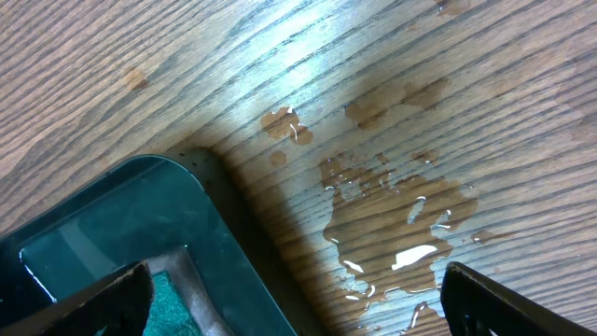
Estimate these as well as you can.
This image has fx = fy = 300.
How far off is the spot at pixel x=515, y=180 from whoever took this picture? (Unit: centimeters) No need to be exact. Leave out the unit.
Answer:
15
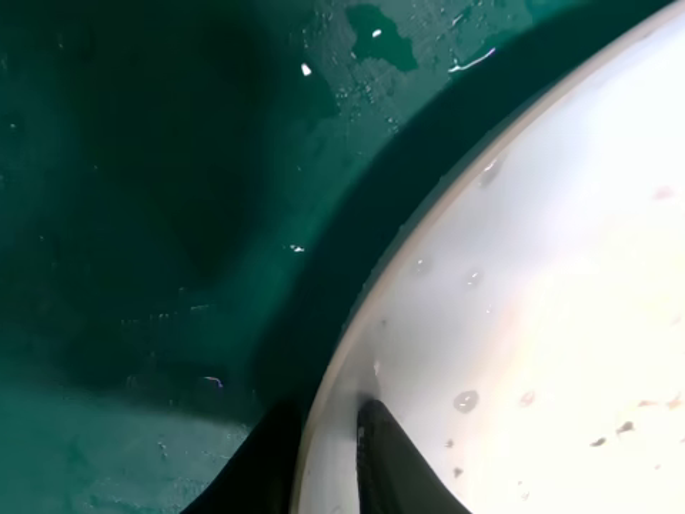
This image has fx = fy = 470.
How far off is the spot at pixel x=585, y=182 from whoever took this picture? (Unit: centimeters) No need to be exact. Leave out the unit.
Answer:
9
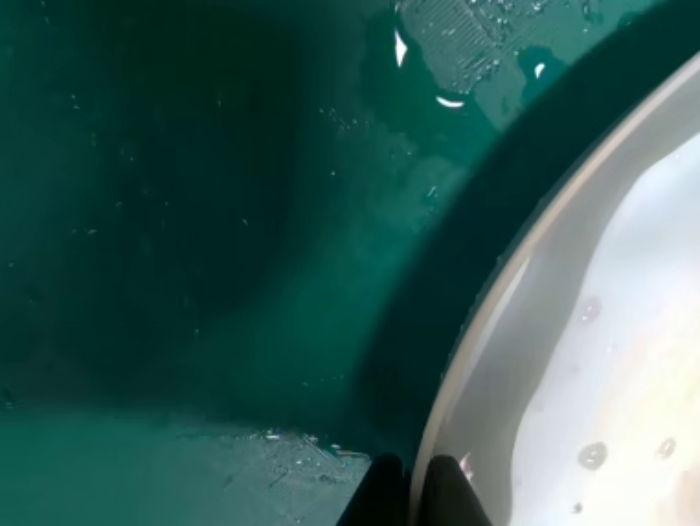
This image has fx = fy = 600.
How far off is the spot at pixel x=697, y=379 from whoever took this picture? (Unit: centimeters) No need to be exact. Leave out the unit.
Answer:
10
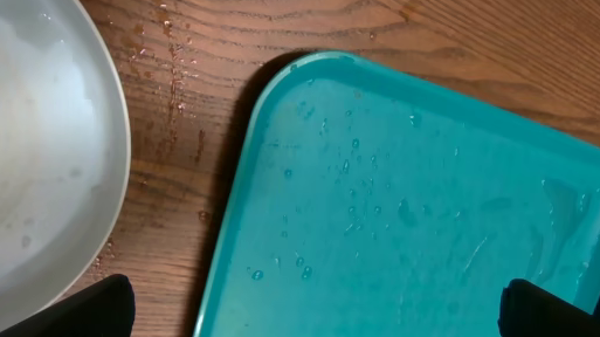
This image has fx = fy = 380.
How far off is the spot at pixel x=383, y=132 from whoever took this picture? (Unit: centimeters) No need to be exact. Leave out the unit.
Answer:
25
